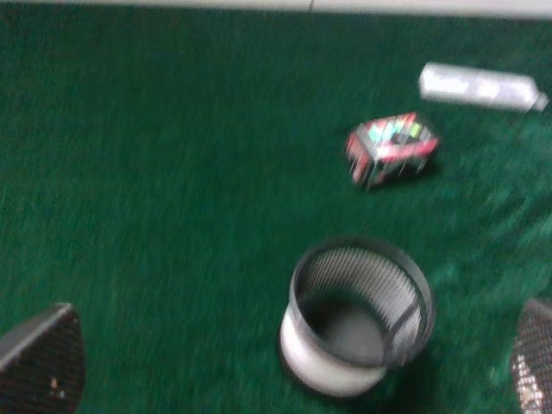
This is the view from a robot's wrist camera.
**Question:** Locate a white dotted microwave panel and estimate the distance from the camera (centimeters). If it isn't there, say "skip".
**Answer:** skip

